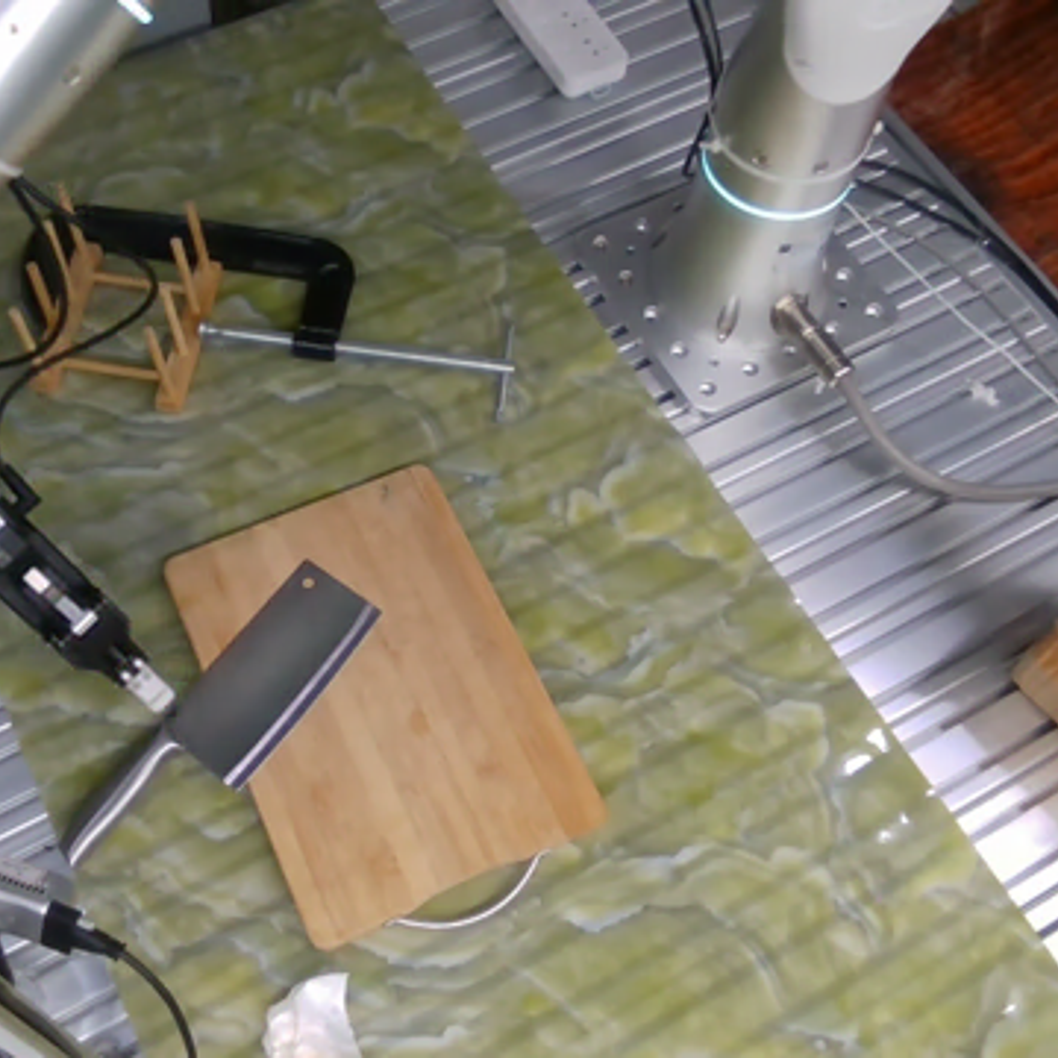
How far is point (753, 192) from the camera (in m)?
1.064
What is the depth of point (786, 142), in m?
1.011
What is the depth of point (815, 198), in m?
1.065
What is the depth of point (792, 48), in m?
0.934
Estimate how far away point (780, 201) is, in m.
1.064
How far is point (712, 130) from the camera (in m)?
1.068
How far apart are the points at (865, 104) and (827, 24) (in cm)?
10.3
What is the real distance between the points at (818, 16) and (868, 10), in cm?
3.3
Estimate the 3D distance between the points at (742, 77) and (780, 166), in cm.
7.3
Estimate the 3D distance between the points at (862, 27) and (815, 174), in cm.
14.7
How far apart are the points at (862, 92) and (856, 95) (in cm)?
0.4
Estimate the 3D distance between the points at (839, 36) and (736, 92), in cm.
11.5
